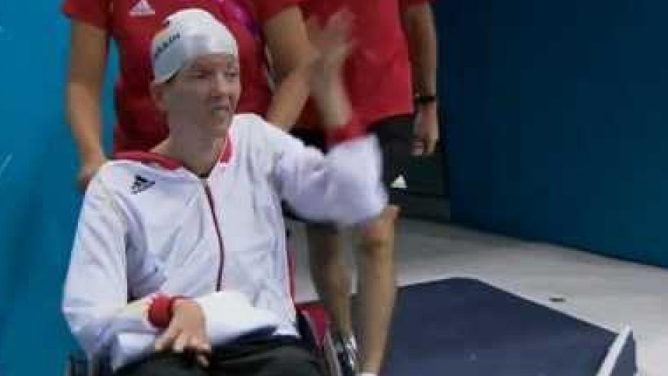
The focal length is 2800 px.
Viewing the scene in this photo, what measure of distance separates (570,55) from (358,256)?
158 inches

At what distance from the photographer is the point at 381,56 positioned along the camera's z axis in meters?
6.70

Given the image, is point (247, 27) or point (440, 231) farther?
point (440, 231)

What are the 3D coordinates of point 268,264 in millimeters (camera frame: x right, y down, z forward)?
(-119, 140, 5117)

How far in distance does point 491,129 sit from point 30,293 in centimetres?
503

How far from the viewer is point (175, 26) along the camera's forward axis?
500cm

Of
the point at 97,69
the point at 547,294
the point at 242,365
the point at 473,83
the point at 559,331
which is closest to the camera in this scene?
the point at 242,365

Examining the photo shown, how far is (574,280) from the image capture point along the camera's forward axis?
988 centimetres

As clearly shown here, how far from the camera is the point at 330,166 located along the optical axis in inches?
197

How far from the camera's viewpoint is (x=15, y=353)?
22.5 feet

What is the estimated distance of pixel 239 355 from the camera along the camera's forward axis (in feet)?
15.7

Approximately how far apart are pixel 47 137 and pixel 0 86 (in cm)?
23

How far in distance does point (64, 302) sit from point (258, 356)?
14.9 inches

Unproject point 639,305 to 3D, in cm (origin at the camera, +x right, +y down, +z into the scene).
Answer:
(99, 38, 911)

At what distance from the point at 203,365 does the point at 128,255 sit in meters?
0.40

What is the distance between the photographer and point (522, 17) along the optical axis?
11.1 metres

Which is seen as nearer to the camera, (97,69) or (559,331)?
(97,69)

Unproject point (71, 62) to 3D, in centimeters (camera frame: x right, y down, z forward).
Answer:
(-56, -27, 594)

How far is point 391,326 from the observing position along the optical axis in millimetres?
7985

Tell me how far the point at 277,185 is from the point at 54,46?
162cm

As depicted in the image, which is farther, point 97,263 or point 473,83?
point 473,83

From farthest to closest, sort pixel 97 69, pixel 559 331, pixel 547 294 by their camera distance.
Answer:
pixel 547 294, pixel 559 331, pixel 97 69

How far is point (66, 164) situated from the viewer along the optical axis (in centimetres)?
683
